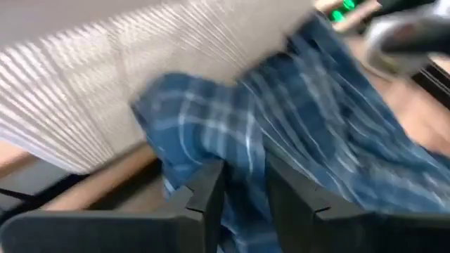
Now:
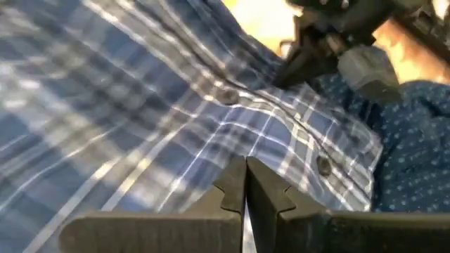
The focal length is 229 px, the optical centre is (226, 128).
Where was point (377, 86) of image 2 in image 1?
moved
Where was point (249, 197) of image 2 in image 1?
on the gripper
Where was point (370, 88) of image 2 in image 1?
moved
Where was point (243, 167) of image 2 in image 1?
on the gripper
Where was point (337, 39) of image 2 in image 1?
out of view
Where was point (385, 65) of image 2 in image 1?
moved
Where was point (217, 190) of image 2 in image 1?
on the gripper
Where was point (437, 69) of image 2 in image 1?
out of view
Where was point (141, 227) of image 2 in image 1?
on the gripper
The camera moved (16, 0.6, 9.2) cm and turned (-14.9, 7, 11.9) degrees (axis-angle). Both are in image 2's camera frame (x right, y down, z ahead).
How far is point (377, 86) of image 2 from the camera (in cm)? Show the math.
In image 1: it moved, so can't triangulate
Depth ≈ 17.3 cm
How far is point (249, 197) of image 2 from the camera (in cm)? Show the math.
In image 1: it moves with the camera, so can't triangulate
Depth ≈ 9.0 cm
